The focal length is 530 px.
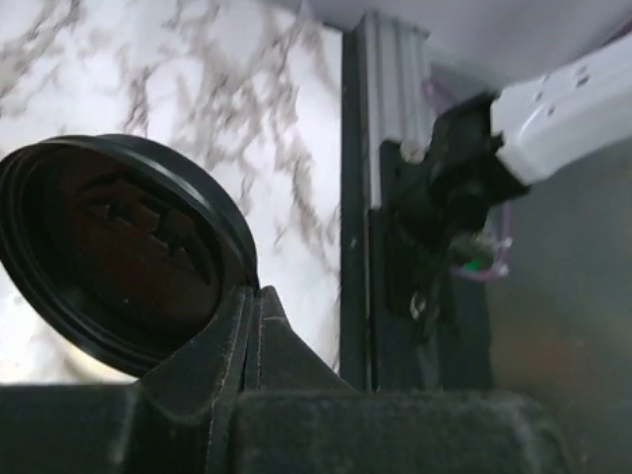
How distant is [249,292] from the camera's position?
0.451 ft

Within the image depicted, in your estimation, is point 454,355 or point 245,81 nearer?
point 454,355

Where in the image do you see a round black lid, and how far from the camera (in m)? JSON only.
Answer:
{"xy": [119, 254], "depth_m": 0.170}

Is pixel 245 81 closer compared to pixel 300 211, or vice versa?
pixel 300 211

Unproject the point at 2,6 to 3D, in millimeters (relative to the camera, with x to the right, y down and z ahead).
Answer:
(-280, -206, 446)

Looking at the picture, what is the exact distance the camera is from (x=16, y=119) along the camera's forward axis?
1.333 feet

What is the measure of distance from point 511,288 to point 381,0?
0.381 metres

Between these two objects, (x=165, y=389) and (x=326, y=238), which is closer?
(x=165, y=389)

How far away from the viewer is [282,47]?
58.2 centimetres

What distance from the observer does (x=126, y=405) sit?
0.037 meters

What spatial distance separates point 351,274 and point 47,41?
34.4cm

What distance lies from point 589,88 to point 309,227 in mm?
243

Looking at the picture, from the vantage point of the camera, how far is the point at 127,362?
17.9 centimetres

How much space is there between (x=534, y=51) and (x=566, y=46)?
40 mm

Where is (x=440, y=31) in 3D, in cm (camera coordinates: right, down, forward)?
(16.3, -26.9, 70.1)

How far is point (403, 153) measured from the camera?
574 millimetres

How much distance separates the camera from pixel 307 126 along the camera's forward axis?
21.36 inches

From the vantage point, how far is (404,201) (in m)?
0.508
